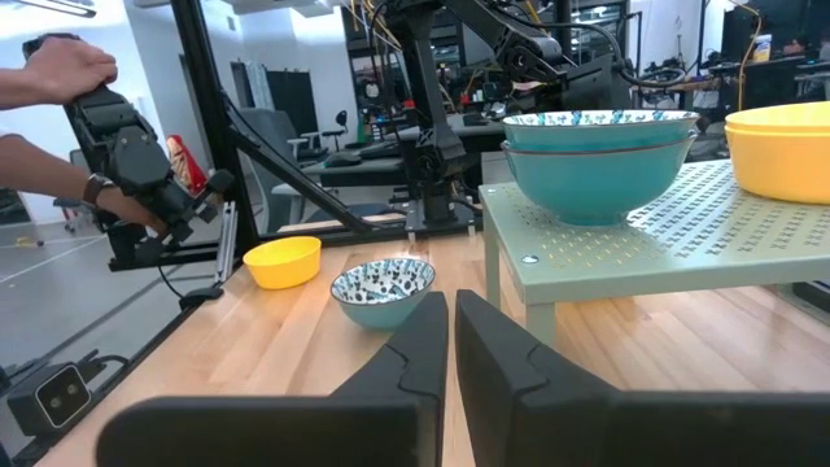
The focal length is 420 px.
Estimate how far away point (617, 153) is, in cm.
22.8
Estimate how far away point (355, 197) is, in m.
1.258
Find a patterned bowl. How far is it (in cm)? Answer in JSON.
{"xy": [580, 130], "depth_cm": 22.9}
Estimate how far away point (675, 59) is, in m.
4.622
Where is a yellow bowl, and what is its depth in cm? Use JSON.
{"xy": [283, 261], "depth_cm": 60.9}
